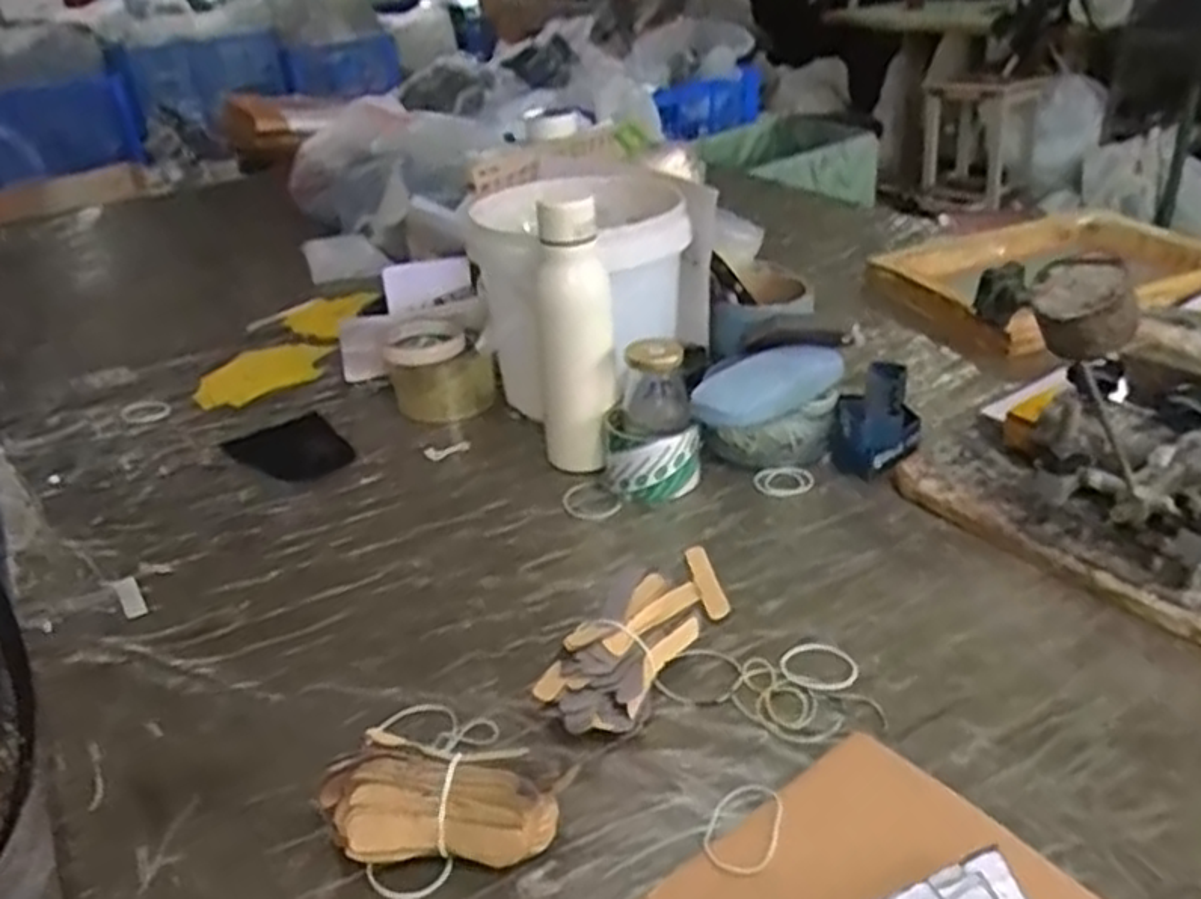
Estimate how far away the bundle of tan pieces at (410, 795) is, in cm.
51.3
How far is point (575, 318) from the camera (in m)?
0.81
